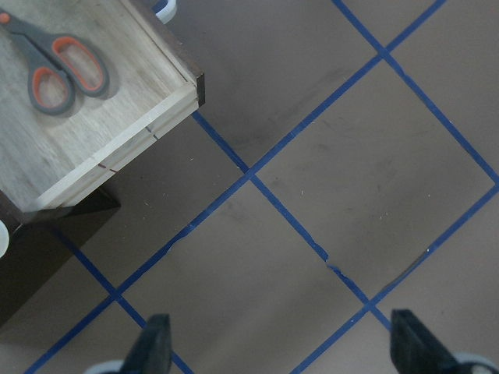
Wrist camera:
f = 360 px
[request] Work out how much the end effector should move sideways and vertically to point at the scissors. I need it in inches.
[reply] Left by 7.9 inches; up by 6.4 inches
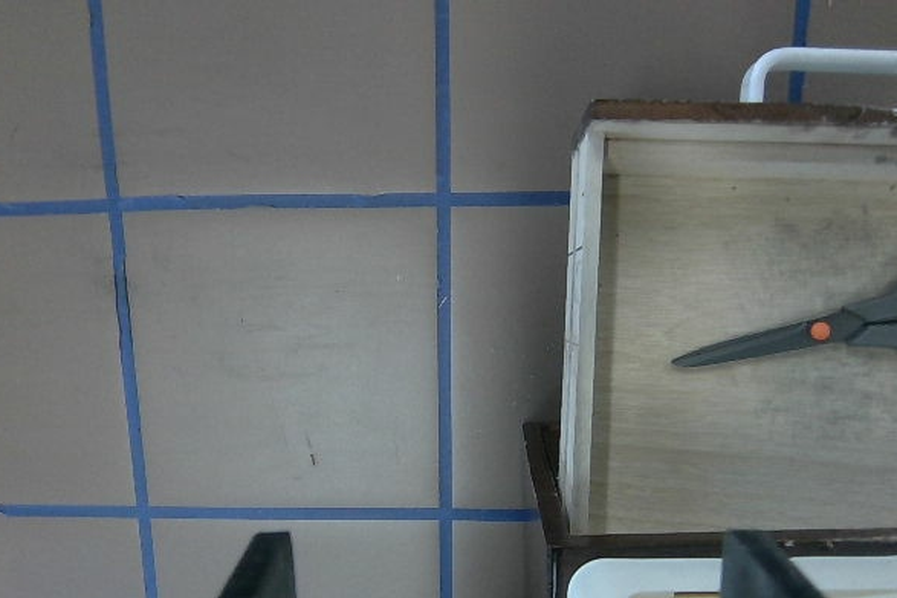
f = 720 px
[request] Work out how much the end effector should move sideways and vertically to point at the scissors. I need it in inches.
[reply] Right by 8.8 inches; up by 0.6 inches
